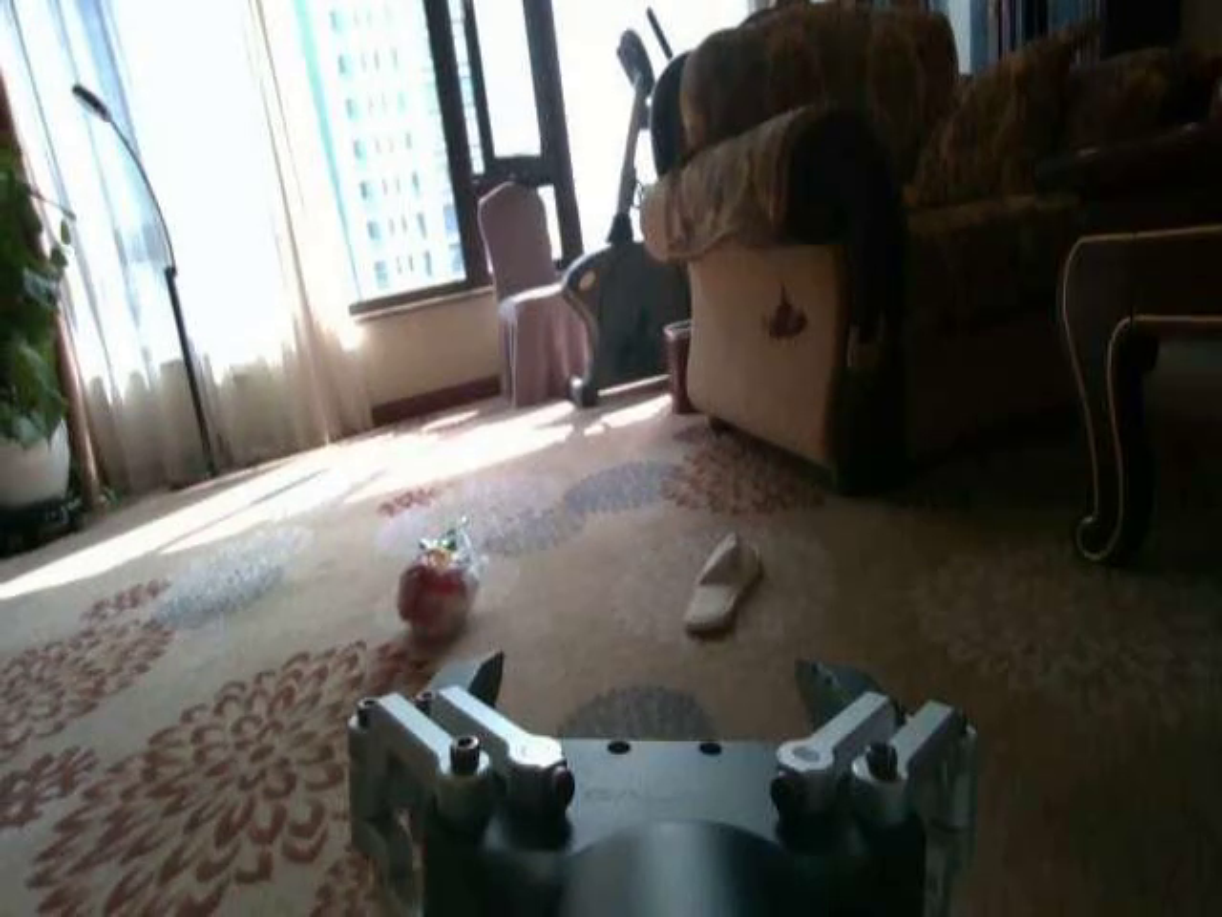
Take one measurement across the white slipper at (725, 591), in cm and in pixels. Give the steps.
Real span ≈ 9.8 cm
Opposite edges: (699, 576), (743, 602)
Span in pixels = √((743 − 699)² + (602 − 576)²) = 51 px
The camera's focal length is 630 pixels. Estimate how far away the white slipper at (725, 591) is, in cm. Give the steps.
Depth = focal length × real span / span in pixels = 630 × 9.8 / 51 = 121.1 cm
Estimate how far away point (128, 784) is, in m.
1.003
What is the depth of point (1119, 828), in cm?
62.1
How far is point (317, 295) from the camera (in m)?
3.327
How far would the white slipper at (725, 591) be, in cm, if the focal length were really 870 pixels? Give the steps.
Depth = focal length × real span / span in pixels = 870 × 9.8 / 51 = 167.2 cm
